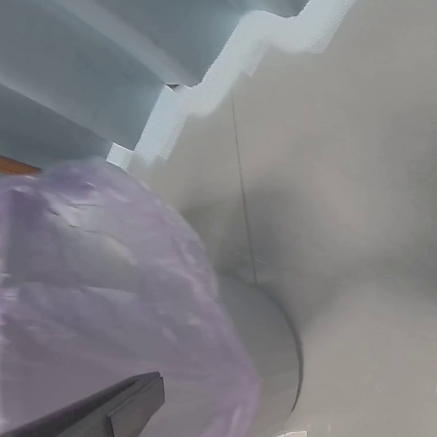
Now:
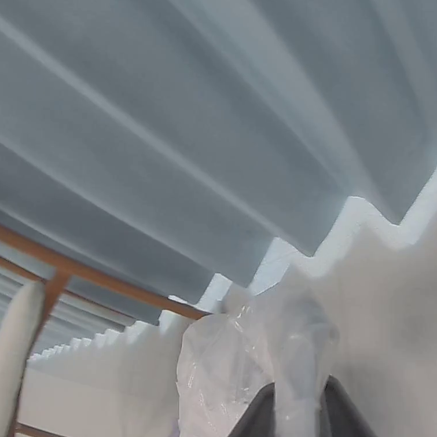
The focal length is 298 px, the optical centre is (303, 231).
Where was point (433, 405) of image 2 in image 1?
[361, 214]
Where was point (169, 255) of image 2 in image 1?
[50, 130]
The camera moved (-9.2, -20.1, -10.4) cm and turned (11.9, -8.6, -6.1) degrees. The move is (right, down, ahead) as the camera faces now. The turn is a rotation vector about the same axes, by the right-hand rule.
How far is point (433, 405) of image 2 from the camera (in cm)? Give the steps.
Match in image 1: (361, 214)
Lens distortion: too large to triangulate
Depth by eye ~ 37.2 cm
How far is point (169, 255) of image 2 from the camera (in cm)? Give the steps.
Match in image 1: (50, 130)
Lens distortion: too large to triangulate
Depth by eye ~ 68.4 cm
